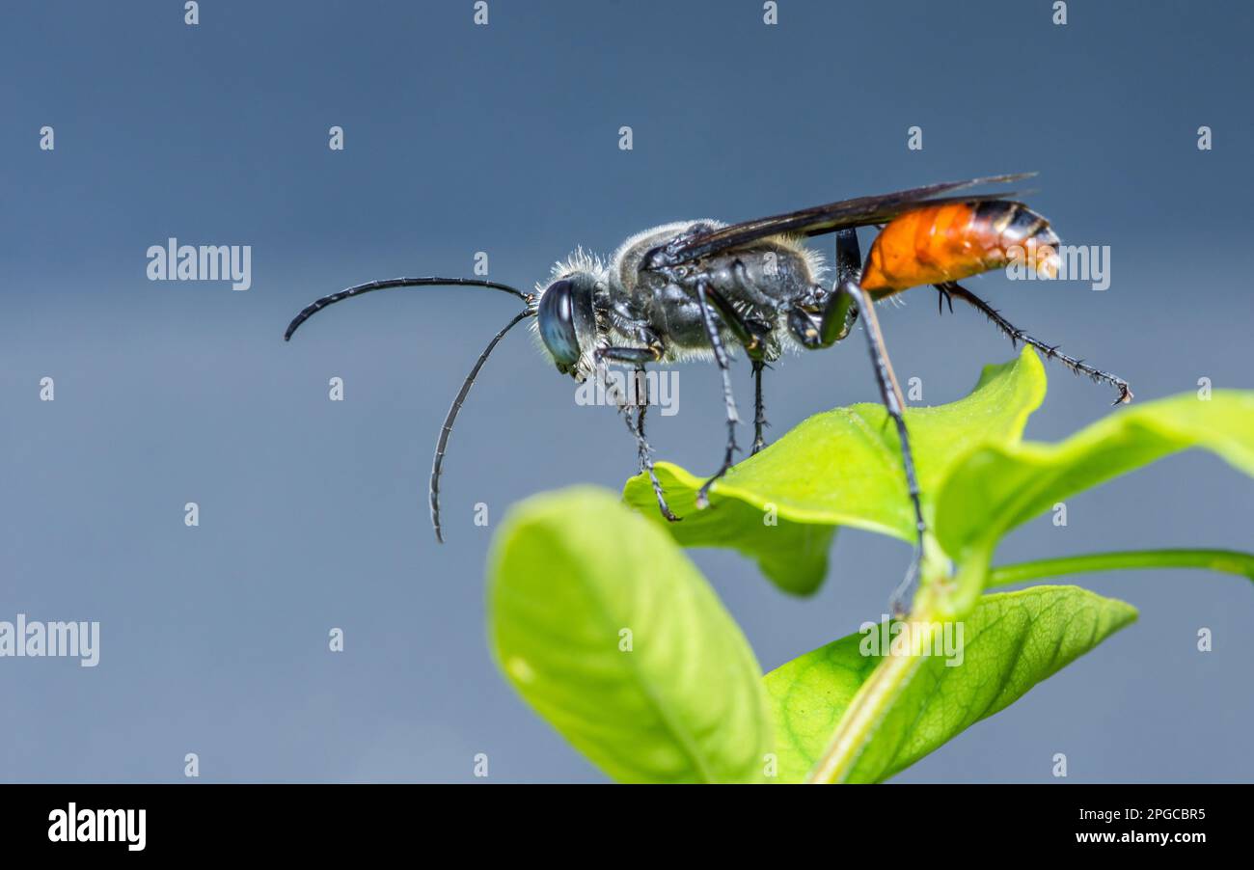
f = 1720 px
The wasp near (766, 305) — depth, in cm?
Roughly 7.1 cm from the viewpoint.
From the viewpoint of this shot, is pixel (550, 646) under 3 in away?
Yep.
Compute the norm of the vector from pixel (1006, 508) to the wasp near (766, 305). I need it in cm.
Around 3.1 cm.
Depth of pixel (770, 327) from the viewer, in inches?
It's roughly 2.8 in from the lens.
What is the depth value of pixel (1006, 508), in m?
Around 0.040 m.
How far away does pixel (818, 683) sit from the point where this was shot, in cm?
The camera is 4.9 cm from pixel (818, 683).
